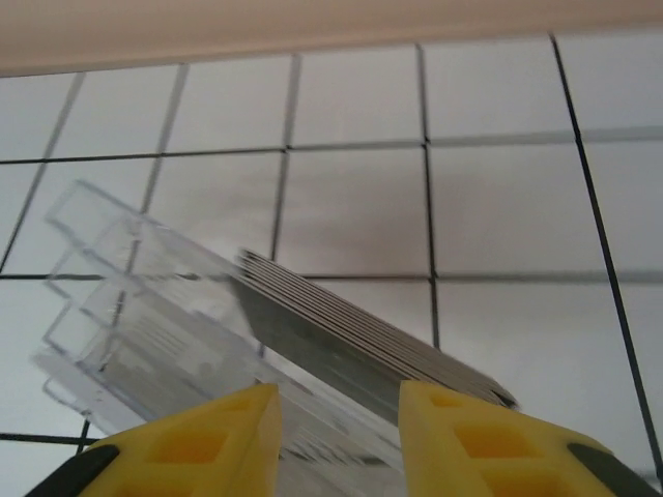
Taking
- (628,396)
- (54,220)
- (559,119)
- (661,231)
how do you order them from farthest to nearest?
(54,220) > (559,119) > (661,231) > (628,396)

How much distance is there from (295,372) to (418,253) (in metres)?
0.101

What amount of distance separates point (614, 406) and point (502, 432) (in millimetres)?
181

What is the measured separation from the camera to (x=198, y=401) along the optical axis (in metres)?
0.231

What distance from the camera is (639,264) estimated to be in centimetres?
23.1

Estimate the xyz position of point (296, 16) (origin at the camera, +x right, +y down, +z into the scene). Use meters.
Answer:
(-0.028, -0.191, 0.328)

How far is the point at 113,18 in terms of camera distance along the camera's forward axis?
0.341m

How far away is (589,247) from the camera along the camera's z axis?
0.782 ft

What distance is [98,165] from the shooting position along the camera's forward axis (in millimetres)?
316

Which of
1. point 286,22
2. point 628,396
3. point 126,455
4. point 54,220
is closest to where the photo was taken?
point 126,455

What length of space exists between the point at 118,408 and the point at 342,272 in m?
0.153

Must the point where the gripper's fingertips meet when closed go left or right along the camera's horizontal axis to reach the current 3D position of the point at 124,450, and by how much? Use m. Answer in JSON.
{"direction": "left", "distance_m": 0.034}

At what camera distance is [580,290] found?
229 mm

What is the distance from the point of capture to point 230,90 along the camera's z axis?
1.084ft

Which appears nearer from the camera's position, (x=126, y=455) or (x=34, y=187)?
(x=126, y=455)

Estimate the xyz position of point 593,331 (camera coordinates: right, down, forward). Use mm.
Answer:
(141, 43, 219)

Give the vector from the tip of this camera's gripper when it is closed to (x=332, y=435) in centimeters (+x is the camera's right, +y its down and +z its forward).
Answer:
(-0.2, 6.1, 12.1)

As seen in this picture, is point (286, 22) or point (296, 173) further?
point (286, 22)

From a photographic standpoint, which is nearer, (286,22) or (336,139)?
(336,139)

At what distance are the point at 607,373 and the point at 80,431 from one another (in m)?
0.291

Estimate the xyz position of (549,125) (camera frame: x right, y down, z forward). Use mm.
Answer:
(149, -87, 277)

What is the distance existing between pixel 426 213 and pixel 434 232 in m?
0.014

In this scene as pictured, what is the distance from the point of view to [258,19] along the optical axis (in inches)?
13.07

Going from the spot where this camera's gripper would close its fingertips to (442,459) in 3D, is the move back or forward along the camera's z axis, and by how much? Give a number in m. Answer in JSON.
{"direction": "back", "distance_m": 0.033}

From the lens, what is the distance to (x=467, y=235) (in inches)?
9.91

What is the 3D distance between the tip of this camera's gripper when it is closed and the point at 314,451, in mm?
138

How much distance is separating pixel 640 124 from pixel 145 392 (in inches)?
14.02
